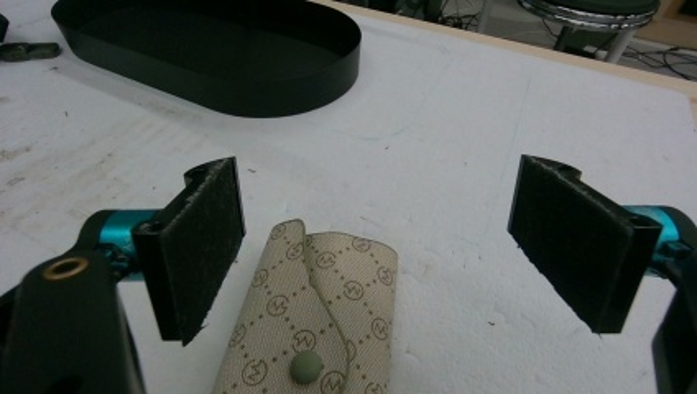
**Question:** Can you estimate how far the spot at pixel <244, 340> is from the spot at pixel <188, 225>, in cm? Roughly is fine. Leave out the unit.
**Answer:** 7

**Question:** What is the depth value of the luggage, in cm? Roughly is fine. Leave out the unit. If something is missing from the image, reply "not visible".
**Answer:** not visible

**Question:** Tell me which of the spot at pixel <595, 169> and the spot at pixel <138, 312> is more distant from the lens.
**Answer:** spot at pixel <595, 169>

